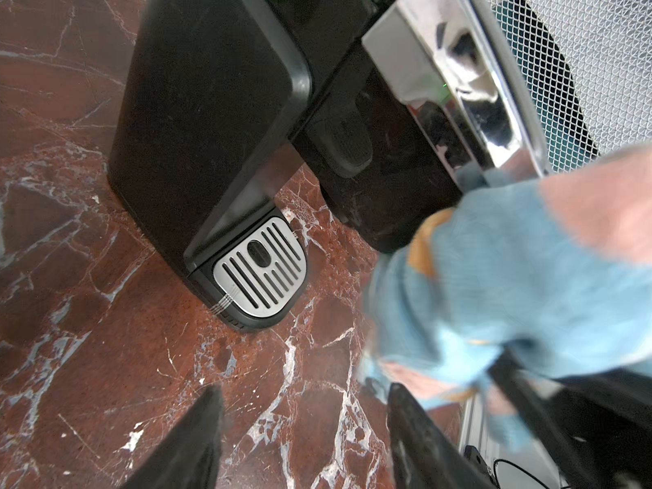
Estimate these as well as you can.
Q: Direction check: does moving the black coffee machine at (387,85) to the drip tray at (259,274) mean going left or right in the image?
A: left
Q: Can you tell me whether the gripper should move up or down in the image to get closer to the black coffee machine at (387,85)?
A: up
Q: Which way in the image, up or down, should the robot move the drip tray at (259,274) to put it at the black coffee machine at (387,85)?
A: up
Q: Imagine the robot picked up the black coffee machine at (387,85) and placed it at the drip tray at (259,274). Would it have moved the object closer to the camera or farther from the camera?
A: farther
